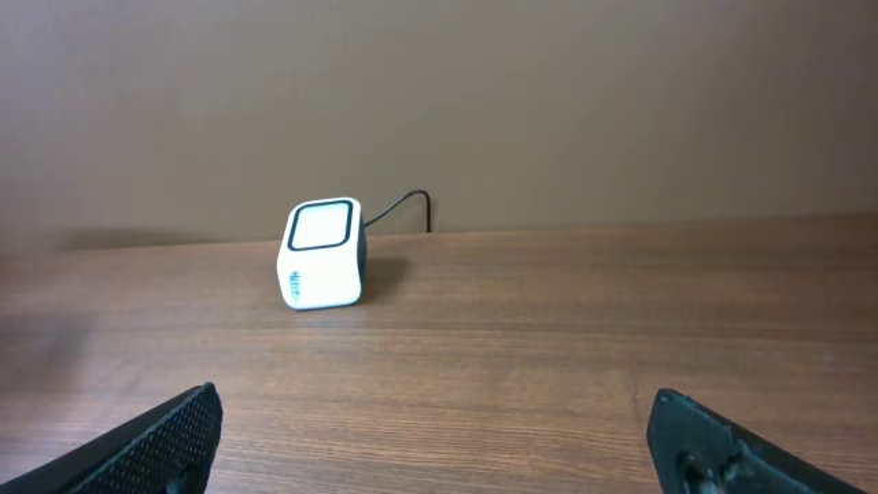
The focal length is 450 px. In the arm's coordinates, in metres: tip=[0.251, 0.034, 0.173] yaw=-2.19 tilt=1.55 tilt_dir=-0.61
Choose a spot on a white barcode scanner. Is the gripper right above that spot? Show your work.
White barcode scanner: at (321, 258)
Going straight down, the gripper lands: below the image
Gap right in the image ≈ -0.143 m
Gap up in the image ≈ 0.355 m
Image right, in the arm's axes = (cos(yaw), sin(yaw)) = (cos(-2.19), sin(-2.19)) = (-0.580, -0.814)
Image up, in the arm's axes = (-sin(yaw), cos(yaw)) = (0.814, -0.580)
Move = gap right × image right + gap up × image up = -0.143 × (-0.580, -0.814) + 0.355 × (0.814, -0.580) = (0.372, -0.089) m
Goal = tip + move = (0.251, 0.034) + (0.372, -0.089) = (0.623, -0.055) m
Length of the move = √(0.372² + (-0.089)²) = 0.382 m
Lined up (within 0.02 m)? 0.382 ≥ 0.02, so no
